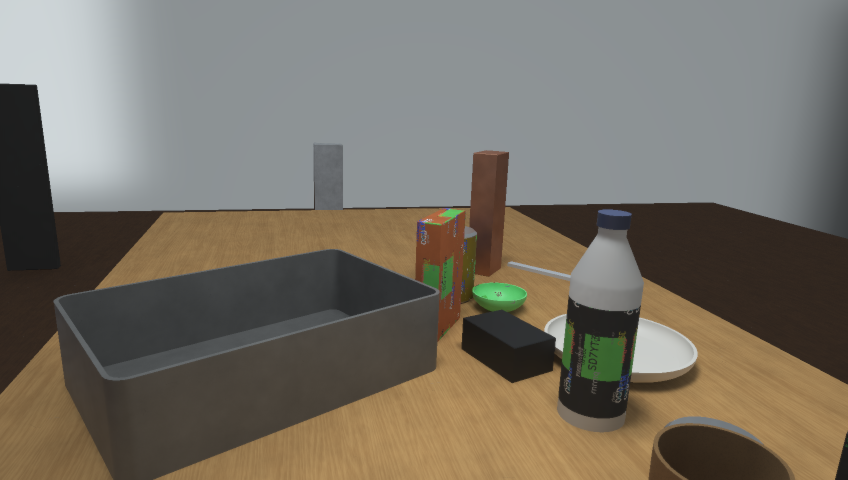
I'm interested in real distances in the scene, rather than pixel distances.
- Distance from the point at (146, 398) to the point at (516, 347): 0.369 m
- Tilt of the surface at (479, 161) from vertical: 0°
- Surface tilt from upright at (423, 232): 0°
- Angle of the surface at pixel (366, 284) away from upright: 0°
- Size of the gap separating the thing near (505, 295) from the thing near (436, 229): 0.033 m
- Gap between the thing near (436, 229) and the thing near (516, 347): 0.034 m
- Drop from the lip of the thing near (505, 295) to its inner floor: 0.023 m
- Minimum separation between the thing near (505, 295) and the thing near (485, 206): 0.113 m
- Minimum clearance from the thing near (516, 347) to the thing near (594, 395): 0.053 m
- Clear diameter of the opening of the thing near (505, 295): 0.077 m
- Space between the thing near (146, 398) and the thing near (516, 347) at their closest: 0.051 m
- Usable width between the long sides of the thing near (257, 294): 0.221 m
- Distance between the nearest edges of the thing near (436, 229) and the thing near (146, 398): 0.023 m
